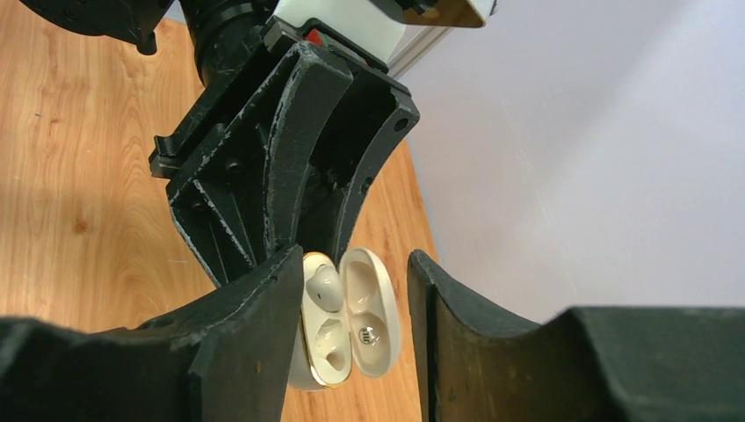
How far across, left or right, is the cream charging case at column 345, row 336 from the jaws in cm? Number only. Use signs: + is right. -0.3
Compared with the jaws, is the earbud on the left or the right? left
